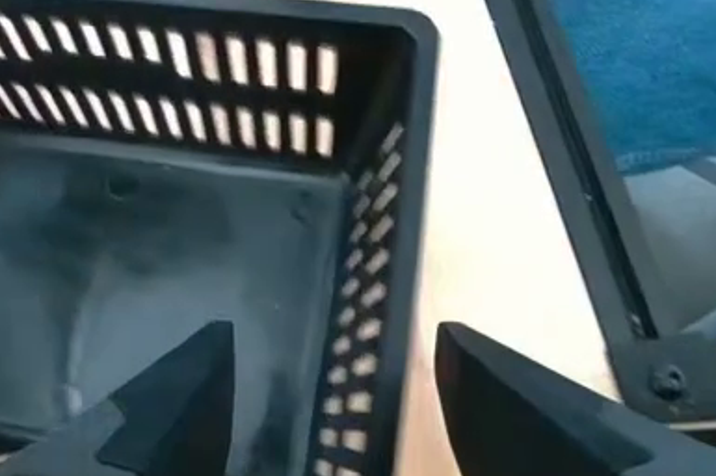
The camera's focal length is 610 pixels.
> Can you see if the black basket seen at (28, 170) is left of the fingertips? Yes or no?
yes
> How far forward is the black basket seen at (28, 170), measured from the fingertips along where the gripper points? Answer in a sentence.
To be level with the black basket seen at (28, 170), the gripper must still advance 0.069m.
